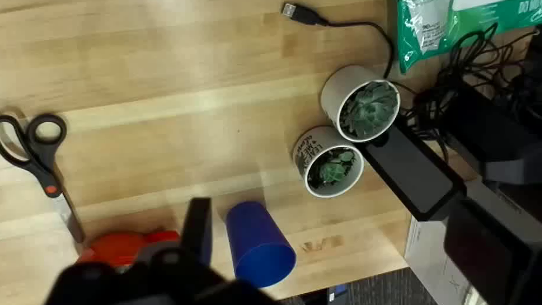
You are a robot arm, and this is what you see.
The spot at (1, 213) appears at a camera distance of 49.3 centimetres.
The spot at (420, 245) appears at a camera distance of 73.8 centimetres.
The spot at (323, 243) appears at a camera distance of 70.6 centimetres.
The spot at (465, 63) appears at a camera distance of 56.7 centimetres.
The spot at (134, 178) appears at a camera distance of 52.7 centimetres.
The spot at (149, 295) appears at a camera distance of 10.6 centimetres.
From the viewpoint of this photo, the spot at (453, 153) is 67.3 centimetres away.
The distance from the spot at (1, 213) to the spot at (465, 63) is 60.0 centimetres.
